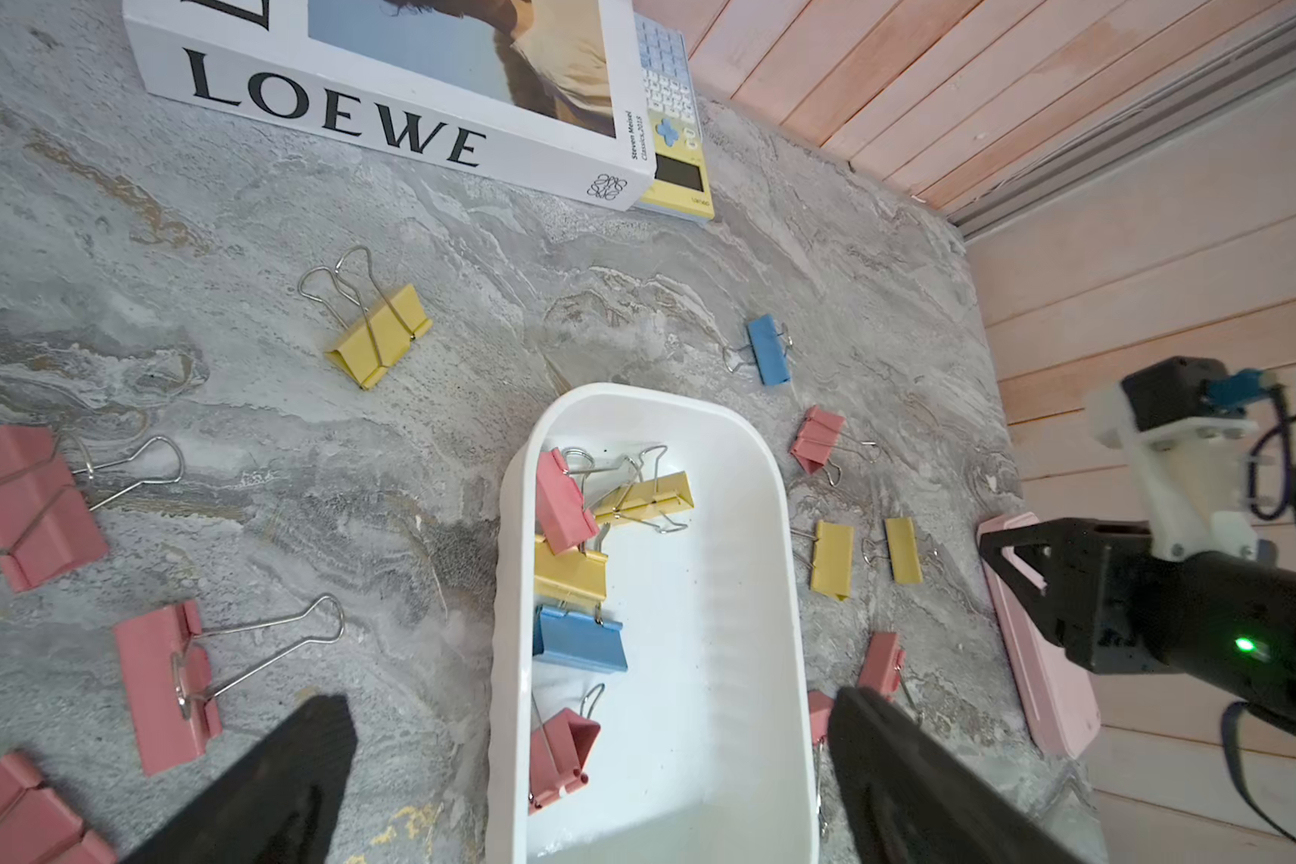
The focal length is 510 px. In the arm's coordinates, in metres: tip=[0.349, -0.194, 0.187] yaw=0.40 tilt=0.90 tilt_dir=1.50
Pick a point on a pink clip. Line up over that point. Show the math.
Pink clip: at (565, 518)
Going straight down, the gripper lands at: (410, 639)
Error right in the image ~ 0.067 m
Error up in the image ~ 0.054 m
Image right, in the arm's axes = (cos(yaw), sin(yaw)) = (cos(0.40), sin(0.40)) = (0.921, 0.389)
Image up, in the arm's axes = (-sin(yaw), cos(yaw)) = (-0.389, 0.921)
Move = error right * image right + error up * image up = 0.067 * (0.921, 0.389) + 0.054 * (-0.389, 0.921) = (0.041, 0.076) m
Goal = tip + move = (0.349, -0.194) + (0.041, 0.076) = (0.390, -0.118) m
Length of the move = sqrt(0.041**2 + 0.076**2) = 0.086 m
Lined up to begin with (within 0.02 m)? 0.086 >= 0.02, so no
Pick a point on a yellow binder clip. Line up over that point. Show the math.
Yellow binder clip: at (373, 344)
Going straight down, the gripper lands at: (410, 639)
Error right in the image ~ -0.034 m
Error up in the image ~ 0.126 m
Image right, in the arm's axes = (cos(yaw), sin(yaw)) = (cos(0.40), sin(0.40)) = (0.921, 0.389)
Image up, in the arm's axes = (-sin(yaw), cos(yaw)) = (-0.389, 0.921)
Move = error right * image right + error up * image up = -0.034 * (0.921, 0.389) + 0.126 * (-0.389, 0.921) = (-0.080, 0.103) m
Goal = tip + move = (0.349, -0.194) + (-0.080, 0.103) = (0.269, -0.091) m
Length of the move = sqrt((-0.080)**2 + 0.103**2) = 0.130 m
Lined up to begin with (within 0.02 m)? 0.130 >= 0.02, so no
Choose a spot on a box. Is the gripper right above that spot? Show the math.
Box: at (444, 60)
Going straight down, the gripper lands at: (410, 639)
Error right in the image ~ -0.018 m (measured parallel to the ground, though from here the point appears right of the landing spot)
Error up in the image ~ 0.273 m
Image right, in the arm's axes = (cos(yaw), sin(yaw)) = (cos(0.40), sin(0.40)) = (0.921, 0.389)
Image up, in the arm's axes = (-sin(yaw), cos(yaw)) = (-0.389, 0.921)
Move = error right * image right + error up * image up = -0.018 * (0.921, 0.389) + 0.273 * (-0.389, 0.921) = (-0.123, 0.244) m
Goal = tip + move = (0.349, -0.194) + (-0.123, 0.244) = (0.226, 0.050) m
Length of the move = sqrt((-0.123)**2 + 0.244**2) = 0.273 m
Lined up (within 0.02 m)? 0.273 >= 0.02, so no
